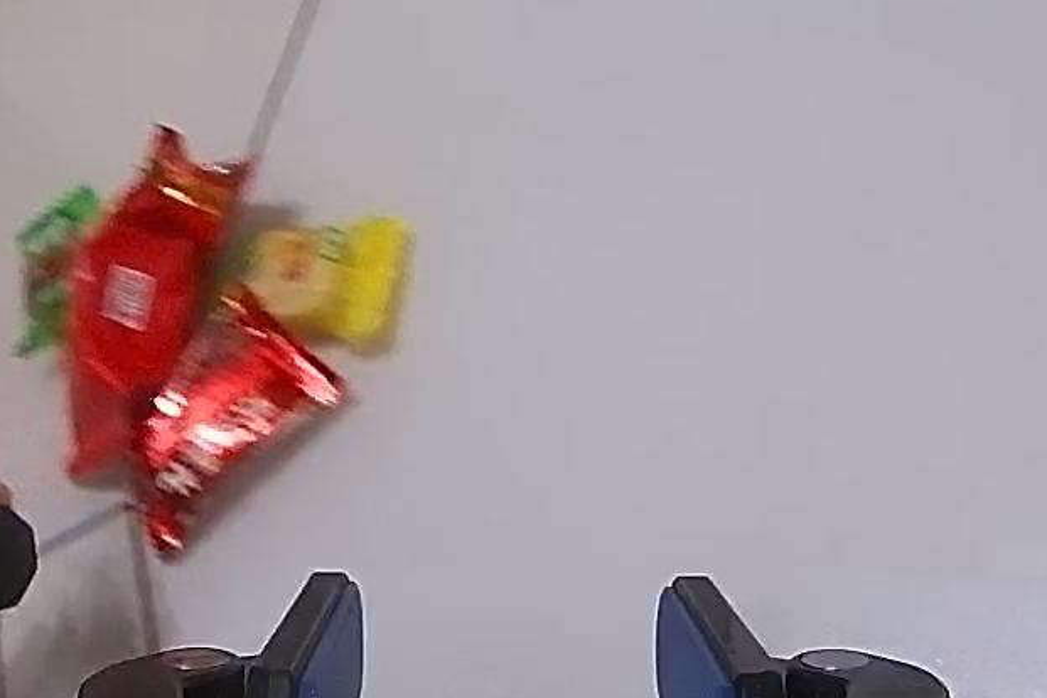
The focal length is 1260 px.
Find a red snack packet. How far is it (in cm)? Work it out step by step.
Pixel: (243, 381)
Edge pixels: (136, 483), (293, 337)
Size in pixels = √((293 − 136)² + (483 − 337)²) = 214 px
Actual size ≈ 4.7 cm
Depth = focal length × actual size ÷ size in pixels = 1260 × 4.7 ÷ 214 = 27.7 cm
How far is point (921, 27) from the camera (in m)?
0.257
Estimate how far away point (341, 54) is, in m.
0.331
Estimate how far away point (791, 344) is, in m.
0.230
